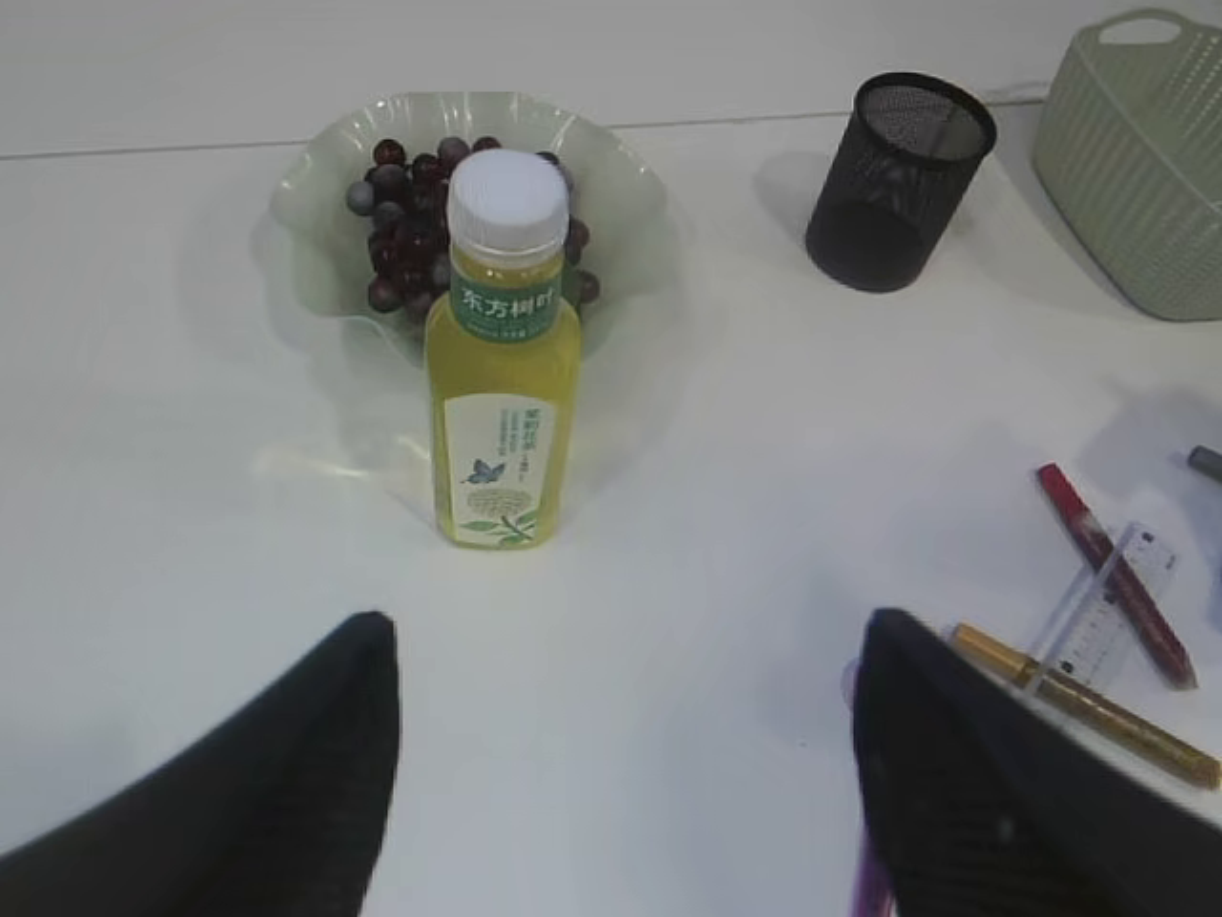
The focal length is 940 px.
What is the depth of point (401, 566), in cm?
45.0
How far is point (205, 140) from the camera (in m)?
0.606
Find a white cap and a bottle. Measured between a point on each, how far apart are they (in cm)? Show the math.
White cap: pixel (506, 211), depth ≈ 30.5 cm
Bottle: pixel (503, 339), depth ≈ 34.5 cm
Gap in the image plane ≈ 3.8 cm
Depth gap = 34.5 − 30.5 = 4.0 cm
Straight-line distance = √(gap in the image plane² + depth gap²) = √(3.8² + 4.0²) = 5.5 cm
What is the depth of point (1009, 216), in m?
0.660
